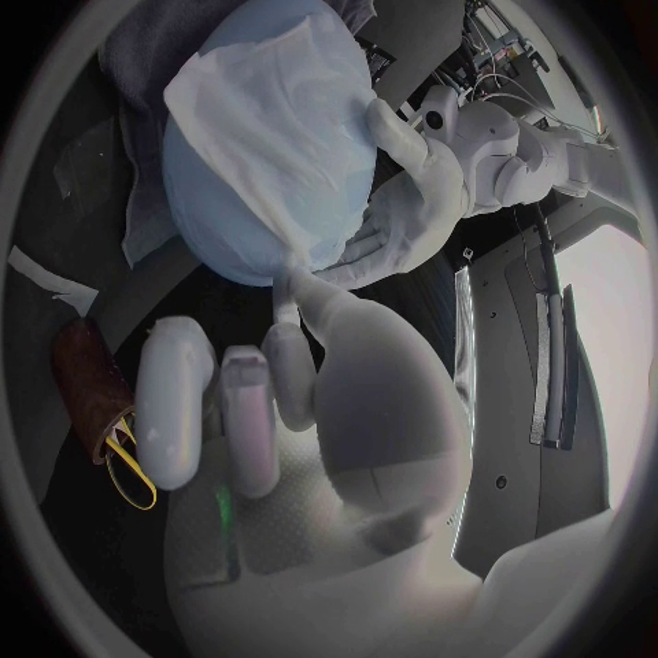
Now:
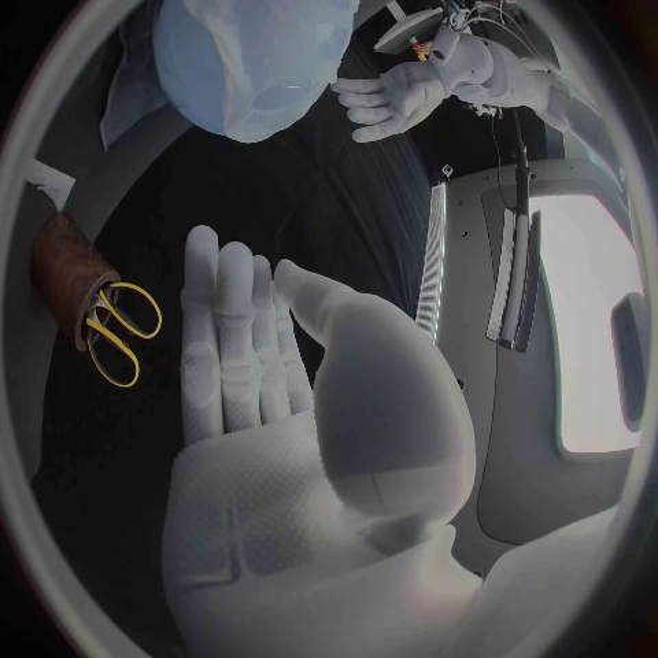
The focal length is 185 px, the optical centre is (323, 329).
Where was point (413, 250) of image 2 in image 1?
[443, 345]
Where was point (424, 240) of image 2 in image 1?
[453, 331]
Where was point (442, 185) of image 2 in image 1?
[464, 269]
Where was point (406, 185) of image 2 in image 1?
[431, 279]
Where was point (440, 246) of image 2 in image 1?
[470, 336]
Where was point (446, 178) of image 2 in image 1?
[467, 262]
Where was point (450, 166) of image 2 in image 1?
[470, 249]
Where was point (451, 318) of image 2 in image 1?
[488, 411]
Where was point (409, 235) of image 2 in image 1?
[438, 330]
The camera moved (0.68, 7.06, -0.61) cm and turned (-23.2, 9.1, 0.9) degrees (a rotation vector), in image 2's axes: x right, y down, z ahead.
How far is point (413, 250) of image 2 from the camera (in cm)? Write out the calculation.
Match in image 1: (443, 345)
Lens distortion: too large to triangulate
Depth by eye ≈ 157.5 cm
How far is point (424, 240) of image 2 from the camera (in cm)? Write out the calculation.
Match in image 1: (453, 331)
Lens distortion: too large to triangulate
Depth by eye ≈ 179.4 cm
